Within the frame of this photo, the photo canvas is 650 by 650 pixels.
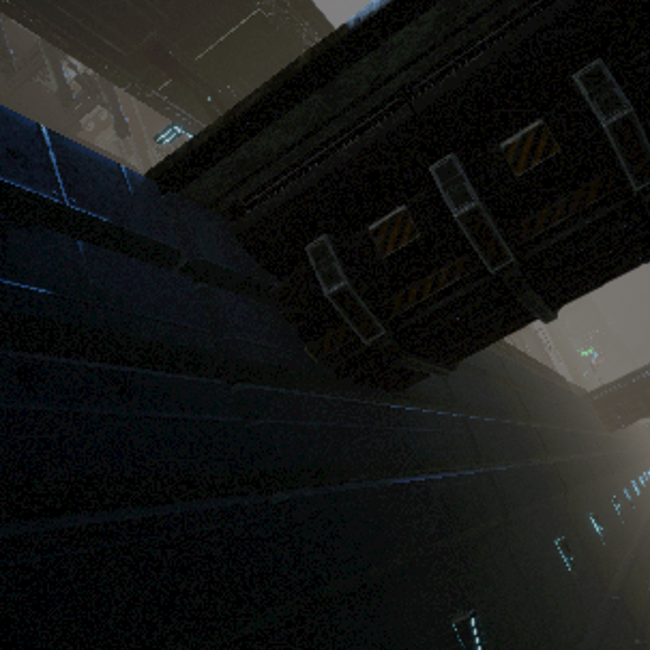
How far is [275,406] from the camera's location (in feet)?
18.5

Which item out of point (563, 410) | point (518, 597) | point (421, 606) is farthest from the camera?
point (563, 410)

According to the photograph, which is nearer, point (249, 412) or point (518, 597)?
point (249, 412)

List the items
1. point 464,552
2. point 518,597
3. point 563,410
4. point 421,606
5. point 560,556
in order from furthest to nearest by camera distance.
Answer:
point 563,410, point 560,556, point 518,597, point 464,552, point 421,606

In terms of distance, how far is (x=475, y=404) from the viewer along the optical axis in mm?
11751

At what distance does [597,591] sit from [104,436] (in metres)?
13.0

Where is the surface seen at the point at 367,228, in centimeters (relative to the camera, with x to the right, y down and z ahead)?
(40, -87, 626)

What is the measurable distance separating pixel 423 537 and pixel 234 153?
4.16 metres

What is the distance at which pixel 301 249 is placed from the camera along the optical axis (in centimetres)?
667

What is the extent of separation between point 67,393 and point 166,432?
73 centimetres

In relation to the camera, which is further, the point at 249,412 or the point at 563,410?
the point at 563,410

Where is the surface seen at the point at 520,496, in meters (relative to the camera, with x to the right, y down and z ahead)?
(3.26, 2.87, 11.21)

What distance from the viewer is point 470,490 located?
29.7 feet

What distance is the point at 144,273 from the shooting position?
196 inches

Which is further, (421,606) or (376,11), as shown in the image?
(421,606)

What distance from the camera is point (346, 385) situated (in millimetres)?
7308

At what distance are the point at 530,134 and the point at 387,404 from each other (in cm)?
368

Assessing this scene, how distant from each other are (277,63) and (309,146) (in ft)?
52.9

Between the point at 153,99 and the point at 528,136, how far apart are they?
18566 millimetres

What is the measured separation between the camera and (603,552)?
16639 millimetres

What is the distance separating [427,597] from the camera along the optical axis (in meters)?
6.77

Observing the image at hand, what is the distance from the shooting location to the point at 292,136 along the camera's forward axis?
6400 mm

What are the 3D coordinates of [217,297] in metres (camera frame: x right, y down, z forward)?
(-0.88, -0.22, 5.74)
